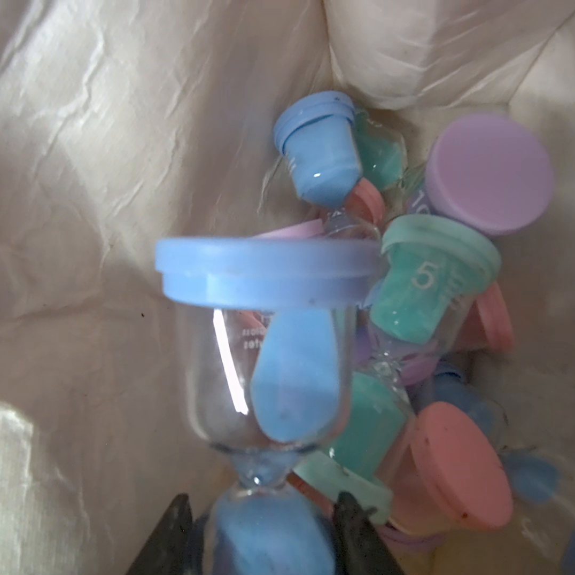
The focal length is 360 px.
- the small blue plastic hourglass at (270, 297) distance (gripper tips): 61 millimetres.
